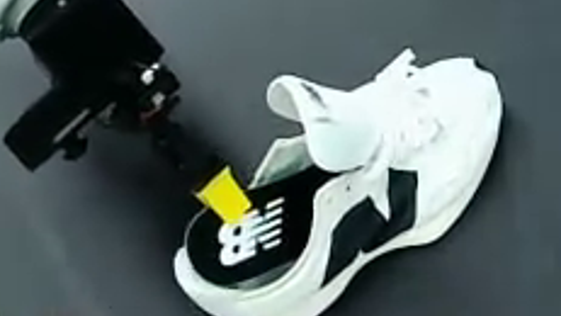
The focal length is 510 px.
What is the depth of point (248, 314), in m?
0.352
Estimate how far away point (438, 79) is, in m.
0.380
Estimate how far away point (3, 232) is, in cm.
60.3
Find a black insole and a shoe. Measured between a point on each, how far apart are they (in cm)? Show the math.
Black insole: pixel (246, 254), depth ≈ 37.2 cm
Shoe: pixel (382, 173), depth ≈ 34.2 cm
Gap across the image ≈ 11.1 cm
Depth gap = 37.2 - 34.2 = 3.0 cm
Straight-line distance = √(gap across the image² + depth gap²) = √(11.1² + 3.0²) = 11.5 cm
